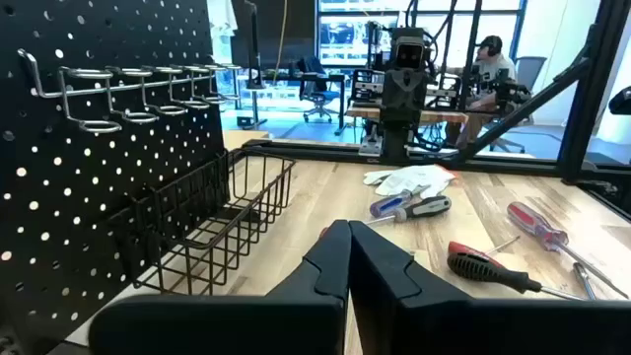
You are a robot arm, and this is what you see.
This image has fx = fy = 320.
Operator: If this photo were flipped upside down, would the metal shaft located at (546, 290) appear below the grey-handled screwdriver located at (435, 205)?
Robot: no
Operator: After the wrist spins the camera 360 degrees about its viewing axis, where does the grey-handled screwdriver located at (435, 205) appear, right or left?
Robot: right
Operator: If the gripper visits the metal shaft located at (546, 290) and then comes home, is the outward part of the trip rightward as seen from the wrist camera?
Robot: yes
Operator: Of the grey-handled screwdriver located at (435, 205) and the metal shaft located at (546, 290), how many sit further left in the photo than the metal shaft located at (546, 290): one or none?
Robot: one
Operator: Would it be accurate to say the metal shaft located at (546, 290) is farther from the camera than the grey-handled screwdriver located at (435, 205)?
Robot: no
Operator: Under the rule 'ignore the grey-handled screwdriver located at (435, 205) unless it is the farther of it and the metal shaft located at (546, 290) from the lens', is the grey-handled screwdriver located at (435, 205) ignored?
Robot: no
